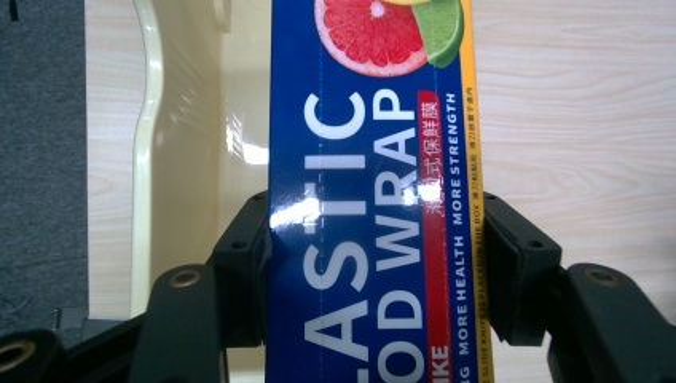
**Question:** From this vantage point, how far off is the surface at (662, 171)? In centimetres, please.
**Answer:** 42.5 centimetres

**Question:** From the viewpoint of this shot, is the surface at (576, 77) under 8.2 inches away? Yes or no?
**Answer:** No

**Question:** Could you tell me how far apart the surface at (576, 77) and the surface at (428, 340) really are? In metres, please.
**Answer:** 0.450 metres

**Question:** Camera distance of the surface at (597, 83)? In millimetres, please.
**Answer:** 411 millimetres

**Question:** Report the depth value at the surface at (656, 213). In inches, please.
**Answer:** 16.7 inches

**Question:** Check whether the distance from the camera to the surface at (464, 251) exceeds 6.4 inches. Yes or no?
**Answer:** No

